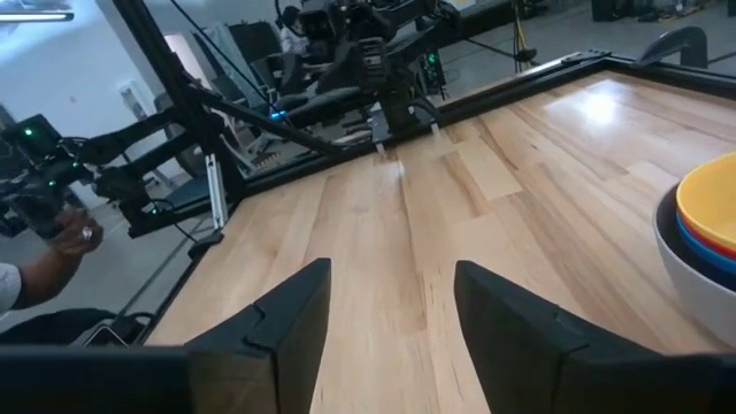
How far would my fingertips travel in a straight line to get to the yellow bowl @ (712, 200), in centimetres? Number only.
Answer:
23.6
